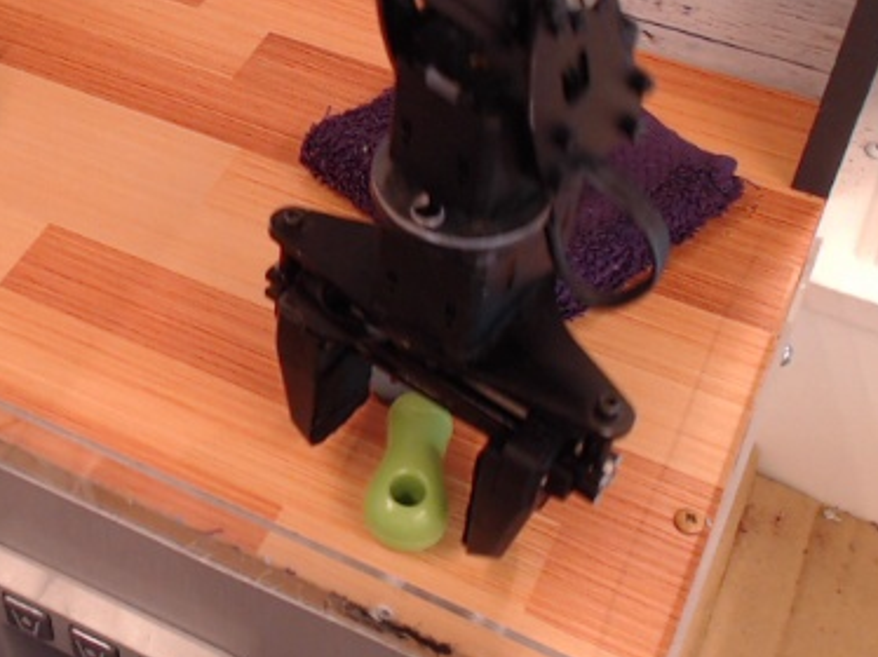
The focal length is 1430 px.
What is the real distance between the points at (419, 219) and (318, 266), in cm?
5.7
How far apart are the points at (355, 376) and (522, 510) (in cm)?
6.8
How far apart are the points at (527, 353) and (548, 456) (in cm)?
2.4
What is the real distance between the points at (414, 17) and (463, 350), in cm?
8.0
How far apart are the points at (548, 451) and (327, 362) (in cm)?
6.6
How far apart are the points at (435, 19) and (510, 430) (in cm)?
10.5
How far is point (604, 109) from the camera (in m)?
0.290
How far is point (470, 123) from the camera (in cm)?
28.4
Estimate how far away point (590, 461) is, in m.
0.333
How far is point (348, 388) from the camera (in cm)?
39.4
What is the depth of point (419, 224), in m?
0.302
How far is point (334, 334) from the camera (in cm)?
36.8
